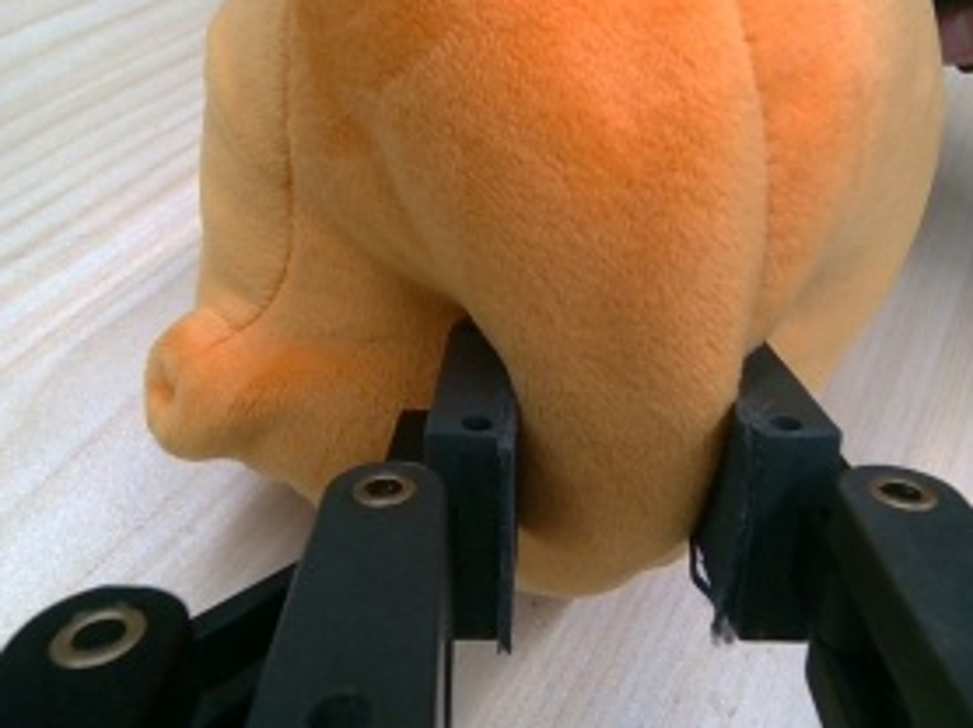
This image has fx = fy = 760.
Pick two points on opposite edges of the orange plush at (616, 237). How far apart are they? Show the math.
Actual size ≈ 10.3 cm
Endpoints: (199, 159), (887, 288)
Size in the image = √((887 − 199)² + (288 − 159)²) = 700 px
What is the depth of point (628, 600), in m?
0.150
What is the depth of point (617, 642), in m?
0.145
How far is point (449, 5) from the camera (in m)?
0.072
